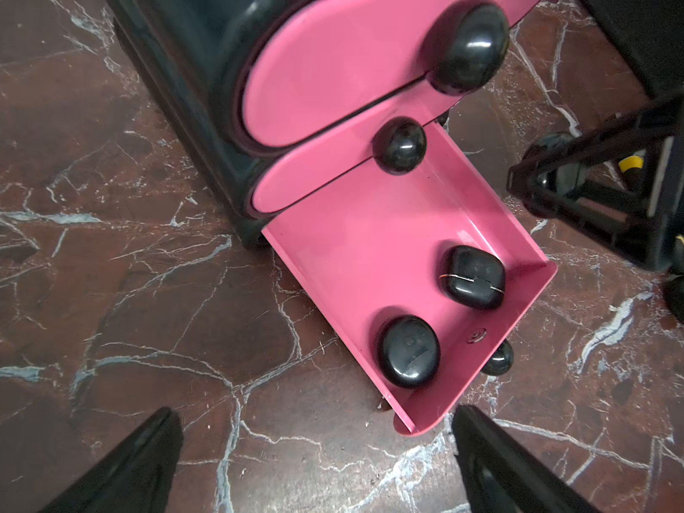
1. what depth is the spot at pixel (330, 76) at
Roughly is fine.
10 centimetres
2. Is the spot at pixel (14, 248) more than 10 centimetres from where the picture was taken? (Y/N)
Y
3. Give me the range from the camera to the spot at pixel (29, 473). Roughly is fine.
16 centimetres
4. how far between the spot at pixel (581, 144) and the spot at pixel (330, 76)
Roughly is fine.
13 centimetres
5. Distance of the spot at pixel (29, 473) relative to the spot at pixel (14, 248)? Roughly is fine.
14 centimetres
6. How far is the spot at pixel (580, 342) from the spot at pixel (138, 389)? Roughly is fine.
37 centimetres
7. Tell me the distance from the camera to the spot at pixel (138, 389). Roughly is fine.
18 centimetres
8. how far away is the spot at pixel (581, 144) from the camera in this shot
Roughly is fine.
15 centimetres
